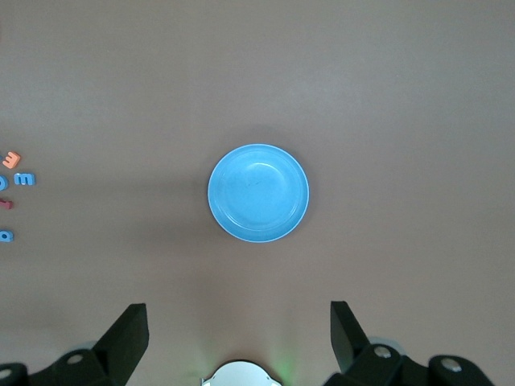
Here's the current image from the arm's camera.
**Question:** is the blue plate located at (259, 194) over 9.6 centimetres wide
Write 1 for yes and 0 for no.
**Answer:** 1

